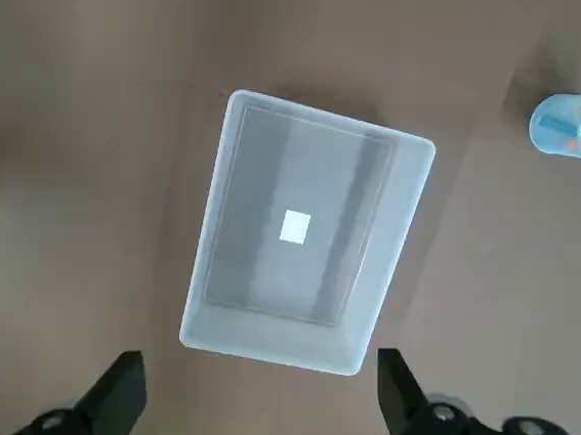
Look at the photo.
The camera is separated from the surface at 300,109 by 18 inches.
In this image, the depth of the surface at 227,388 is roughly 25 inches.
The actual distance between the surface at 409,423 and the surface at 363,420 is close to 26 inches.
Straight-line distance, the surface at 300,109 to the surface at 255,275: 10 inches.
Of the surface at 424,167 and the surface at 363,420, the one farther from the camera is the surface at 363,420.
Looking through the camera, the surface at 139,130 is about 21 inches away.
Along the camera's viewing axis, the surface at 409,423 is 4 inches out.
